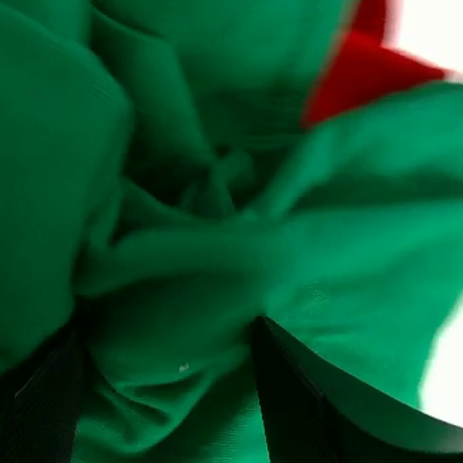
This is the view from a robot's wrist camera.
Tell me the sideways distance I'd have to cover to line up with the green cloth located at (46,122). (in inches) Leave out the unit. Use signs: + is right.
-1.0
What is the projected distance from the fingertips to the green cloth along the approach direction in inches? Leave out the unit.
0.6
